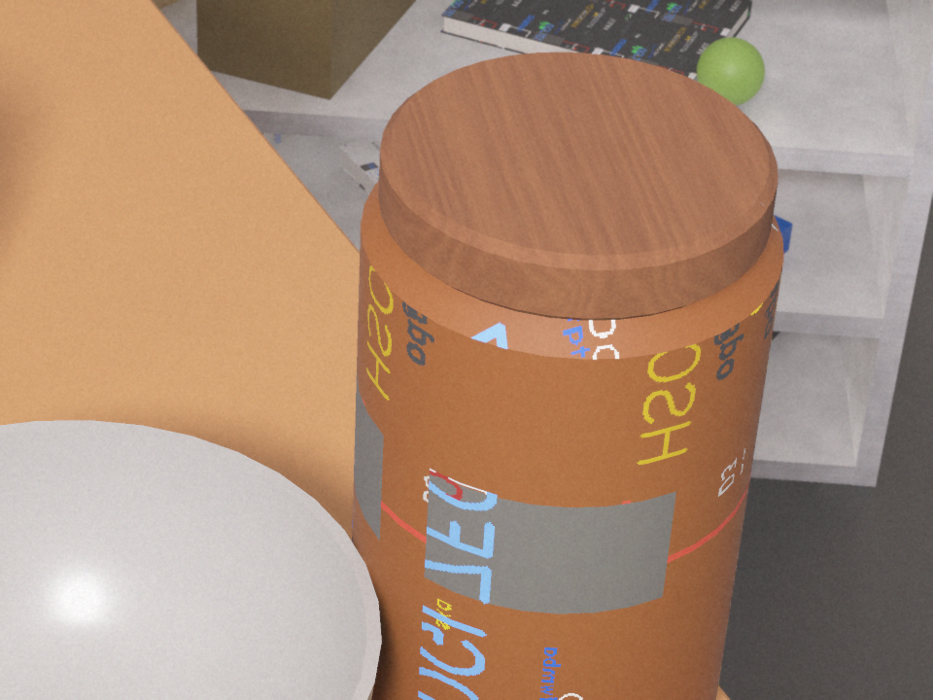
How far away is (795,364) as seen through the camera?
1921 mm

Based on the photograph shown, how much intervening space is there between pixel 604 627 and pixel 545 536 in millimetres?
29

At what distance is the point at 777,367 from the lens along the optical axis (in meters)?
1.917

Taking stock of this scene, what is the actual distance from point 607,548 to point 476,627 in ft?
0.116

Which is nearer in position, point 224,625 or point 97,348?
point 224,625

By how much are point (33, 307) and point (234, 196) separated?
0.080m

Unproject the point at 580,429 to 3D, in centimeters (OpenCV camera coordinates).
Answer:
(2.2, 1.5, 46.8)

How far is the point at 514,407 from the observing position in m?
0.467

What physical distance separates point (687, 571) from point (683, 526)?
1.4 cm

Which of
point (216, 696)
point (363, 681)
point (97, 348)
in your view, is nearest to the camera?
point (363, 681)

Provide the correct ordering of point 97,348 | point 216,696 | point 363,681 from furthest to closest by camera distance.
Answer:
point 97,348 → point 216,696 → point 363,681

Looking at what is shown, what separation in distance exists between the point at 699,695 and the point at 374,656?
8.0 cm

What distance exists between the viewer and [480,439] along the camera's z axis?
1.556 feet

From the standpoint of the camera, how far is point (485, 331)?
46.1cm

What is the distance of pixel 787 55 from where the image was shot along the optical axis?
1.759 meters

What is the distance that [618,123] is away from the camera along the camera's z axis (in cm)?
48.8

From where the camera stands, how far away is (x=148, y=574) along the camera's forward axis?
565 millimetres

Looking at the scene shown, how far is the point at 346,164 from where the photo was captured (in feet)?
6.098

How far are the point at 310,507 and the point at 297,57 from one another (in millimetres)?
1158

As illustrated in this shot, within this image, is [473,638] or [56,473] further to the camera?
[56,473]

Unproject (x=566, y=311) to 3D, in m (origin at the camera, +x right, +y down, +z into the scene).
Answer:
(0.019, -0.007, 0.456)

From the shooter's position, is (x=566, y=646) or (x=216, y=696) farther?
(x=216, y=696)

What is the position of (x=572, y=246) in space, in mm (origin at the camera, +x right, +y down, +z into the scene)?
(20, -19, 452)
